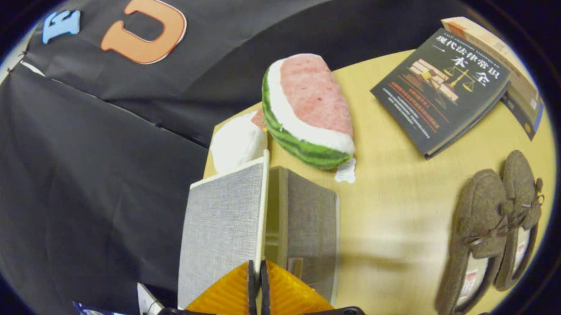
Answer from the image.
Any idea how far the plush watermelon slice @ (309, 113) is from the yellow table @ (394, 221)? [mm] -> 239 millimetres
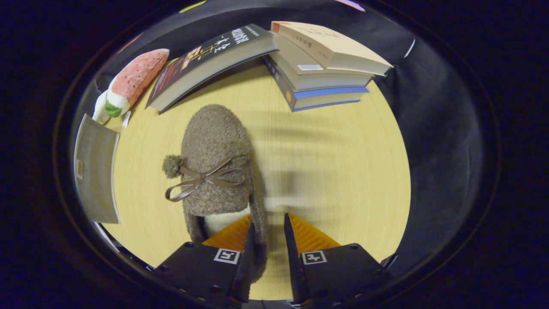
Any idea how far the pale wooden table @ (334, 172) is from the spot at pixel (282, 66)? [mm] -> 204 millimetres
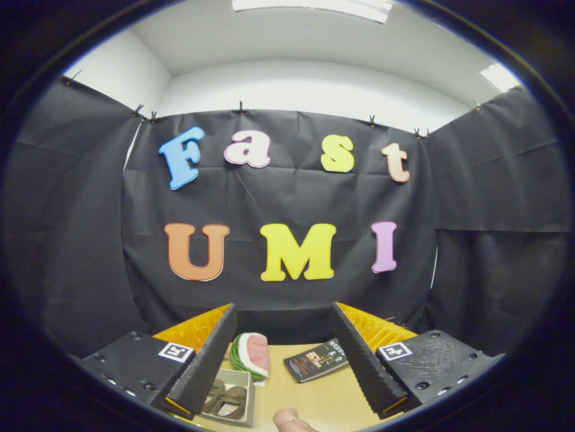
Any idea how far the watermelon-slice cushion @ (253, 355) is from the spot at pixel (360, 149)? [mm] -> 1284 millimetres
